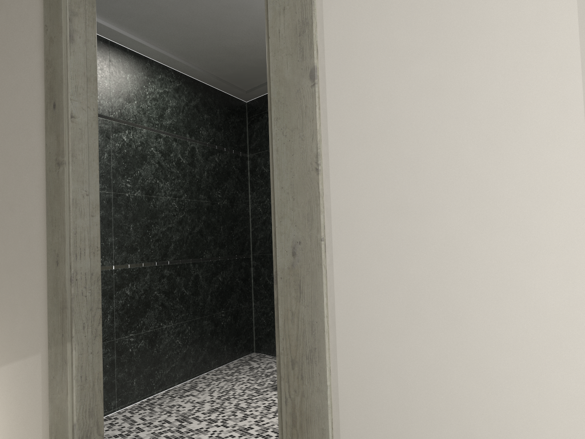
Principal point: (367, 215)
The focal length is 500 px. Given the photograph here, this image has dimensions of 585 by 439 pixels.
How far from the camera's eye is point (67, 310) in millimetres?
2173

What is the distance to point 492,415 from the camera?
139 centimetres

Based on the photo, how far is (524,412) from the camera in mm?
1359

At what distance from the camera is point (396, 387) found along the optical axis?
1.47m

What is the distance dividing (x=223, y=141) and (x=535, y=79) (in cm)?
429

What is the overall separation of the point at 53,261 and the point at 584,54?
2.26m

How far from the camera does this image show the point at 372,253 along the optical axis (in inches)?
59.4

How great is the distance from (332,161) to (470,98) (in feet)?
1.49

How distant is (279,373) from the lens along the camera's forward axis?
1.63m

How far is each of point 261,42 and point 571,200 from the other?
3.37 meters

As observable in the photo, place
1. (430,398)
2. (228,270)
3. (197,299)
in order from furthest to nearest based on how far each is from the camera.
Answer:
(228,270), (197,299), (430,398)

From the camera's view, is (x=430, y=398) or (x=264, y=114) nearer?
(x=430, y=398)

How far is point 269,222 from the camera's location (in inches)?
210

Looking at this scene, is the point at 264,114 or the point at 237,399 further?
the point at 264,114

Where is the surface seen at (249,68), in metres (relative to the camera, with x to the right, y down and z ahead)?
(-1.09, -1.37, 4.66)

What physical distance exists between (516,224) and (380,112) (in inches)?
20.5

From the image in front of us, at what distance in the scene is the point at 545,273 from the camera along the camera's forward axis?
135cm

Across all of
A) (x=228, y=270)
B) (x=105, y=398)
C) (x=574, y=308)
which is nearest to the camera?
(x=574, y=308)

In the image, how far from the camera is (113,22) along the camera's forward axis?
360 cm

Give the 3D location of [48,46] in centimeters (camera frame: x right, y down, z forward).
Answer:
(-145, -77, 228)

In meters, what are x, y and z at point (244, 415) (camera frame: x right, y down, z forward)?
(-0.86, 1.40, 3.48)

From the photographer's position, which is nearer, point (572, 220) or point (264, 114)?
point (572, 220)

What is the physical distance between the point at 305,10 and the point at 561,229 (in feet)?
3.39
